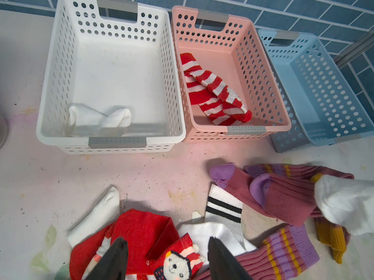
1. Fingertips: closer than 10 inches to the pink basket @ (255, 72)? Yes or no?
no
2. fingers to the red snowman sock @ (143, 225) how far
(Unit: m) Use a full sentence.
The gap between the jaw tips and the red snowman sock @ (143, 225) is about 0.16 metres.
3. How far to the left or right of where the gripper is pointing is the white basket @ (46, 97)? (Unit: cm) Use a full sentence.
In the left-right direction, the white basket @ (46, 97) is displaced from the claw by 18 centimetres to the left.
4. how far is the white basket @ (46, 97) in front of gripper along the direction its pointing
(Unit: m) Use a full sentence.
Looking down the gripper's axis, the fingertips are behind the white basket @ (46, 97) by 0.17 metres.
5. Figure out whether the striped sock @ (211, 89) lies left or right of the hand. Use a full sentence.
To grasp the striped sock @ (211, 89), the jaws have to slide right.
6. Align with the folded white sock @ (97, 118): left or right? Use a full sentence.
Relative to the gripper, the folded white sock @ (97, 118) is on the left.
